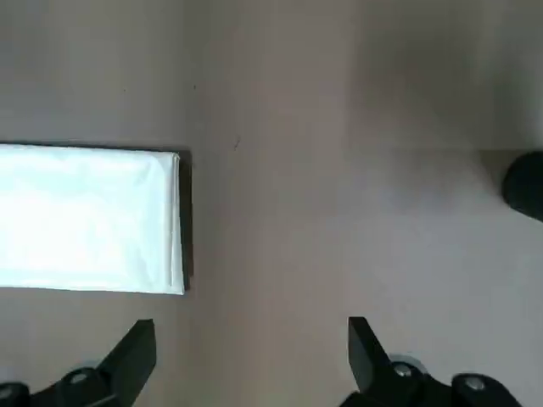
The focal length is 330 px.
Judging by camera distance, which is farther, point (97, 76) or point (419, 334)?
point (419, 334)

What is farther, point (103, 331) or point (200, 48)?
point (103, 331)

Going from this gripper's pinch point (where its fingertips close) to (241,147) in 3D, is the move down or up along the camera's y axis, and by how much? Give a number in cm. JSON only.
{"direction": "up", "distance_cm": 14.1}

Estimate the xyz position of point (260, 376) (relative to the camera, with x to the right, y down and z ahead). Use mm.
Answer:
(-21, 309, 586)

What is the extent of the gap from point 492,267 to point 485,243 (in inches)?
1.73

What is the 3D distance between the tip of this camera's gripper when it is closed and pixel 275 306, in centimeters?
41.3

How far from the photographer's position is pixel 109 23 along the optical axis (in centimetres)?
45.3

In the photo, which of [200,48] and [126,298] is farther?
[126,298]

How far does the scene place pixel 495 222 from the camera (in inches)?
19.88

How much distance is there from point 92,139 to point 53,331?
1.166 feet

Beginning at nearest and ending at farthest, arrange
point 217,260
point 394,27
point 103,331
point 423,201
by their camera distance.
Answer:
1. point 394,27
2. point 423,201
3. point 217,260
4. point 103,331

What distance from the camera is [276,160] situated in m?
0.493

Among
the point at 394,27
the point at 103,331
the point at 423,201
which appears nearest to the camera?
the point at 394,27

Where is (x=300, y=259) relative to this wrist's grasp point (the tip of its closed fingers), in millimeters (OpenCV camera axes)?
(54, 32, 374)

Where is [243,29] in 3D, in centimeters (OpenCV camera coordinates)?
(-4.0, -24.2, 45.0)

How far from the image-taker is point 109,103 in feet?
1.580

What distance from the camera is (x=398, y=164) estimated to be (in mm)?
488

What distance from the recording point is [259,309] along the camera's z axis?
55.4 cm

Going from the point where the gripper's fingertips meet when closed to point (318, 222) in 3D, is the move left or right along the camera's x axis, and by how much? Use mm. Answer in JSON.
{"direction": "right", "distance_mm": 80}

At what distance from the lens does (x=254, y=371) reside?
22.99 inches

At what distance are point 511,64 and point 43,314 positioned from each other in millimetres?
836

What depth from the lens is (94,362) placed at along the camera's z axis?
23.22 inches

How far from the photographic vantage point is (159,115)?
1.587 ft

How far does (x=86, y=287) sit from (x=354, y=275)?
1.460ft

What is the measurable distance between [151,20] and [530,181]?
557 mm

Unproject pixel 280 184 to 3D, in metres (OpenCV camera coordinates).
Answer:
(0.012, -0.031, 0.501)

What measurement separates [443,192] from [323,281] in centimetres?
23.1
